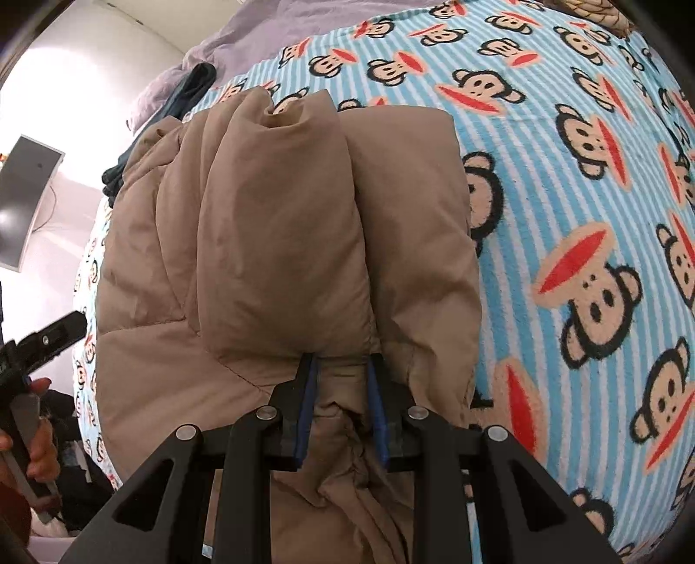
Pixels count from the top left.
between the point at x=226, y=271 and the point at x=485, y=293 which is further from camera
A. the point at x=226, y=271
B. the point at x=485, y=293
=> B
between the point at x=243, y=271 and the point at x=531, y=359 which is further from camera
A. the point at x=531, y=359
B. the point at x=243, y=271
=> A
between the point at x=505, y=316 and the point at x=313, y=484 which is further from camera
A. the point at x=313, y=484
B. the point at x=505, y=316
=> B
